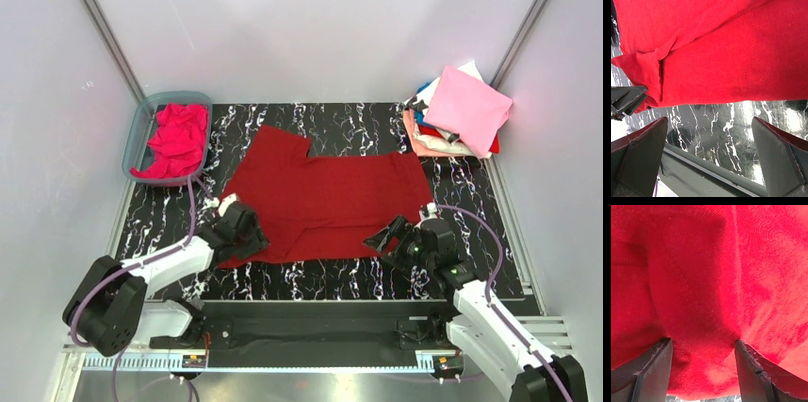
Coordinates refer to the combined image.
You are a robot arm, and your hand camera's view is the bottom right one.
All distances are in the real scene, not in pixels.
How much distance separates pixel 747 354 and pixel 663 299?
0.053m

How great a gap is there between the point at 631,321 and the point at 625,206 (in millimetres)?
58

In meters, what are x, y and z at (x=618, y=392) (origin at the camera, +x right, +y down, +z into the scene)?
(-0.025, 0.024, 0.062)

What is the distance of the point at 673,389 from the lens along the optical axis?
5.83 inches

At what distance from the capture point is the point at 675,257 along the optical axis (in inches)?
4.69

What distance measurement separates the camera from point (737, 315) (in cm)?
13.8

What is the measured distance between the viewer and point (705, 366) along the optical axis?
6.04 inches

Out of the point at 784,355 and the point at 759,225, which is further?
the point at 784,355

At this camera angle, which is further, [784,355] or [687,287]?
[784,355]

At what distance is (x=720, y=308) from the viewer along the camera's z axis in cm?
12.9

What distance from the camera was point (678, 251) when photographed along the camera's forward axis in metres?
0.118

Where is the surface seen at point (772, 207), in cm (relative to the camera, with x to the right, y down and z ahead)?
(3.9, -5.9, 14.8)

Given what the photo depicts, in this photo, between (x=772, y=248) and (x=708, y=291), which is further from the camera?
(x=772, y=248)

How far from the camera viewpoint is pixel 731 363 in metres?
0.162

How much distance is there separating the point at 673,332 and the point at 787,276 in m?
0.088

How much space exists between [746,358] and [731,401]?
9.6 cm

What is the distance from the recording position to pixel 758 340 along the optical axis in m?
0.173
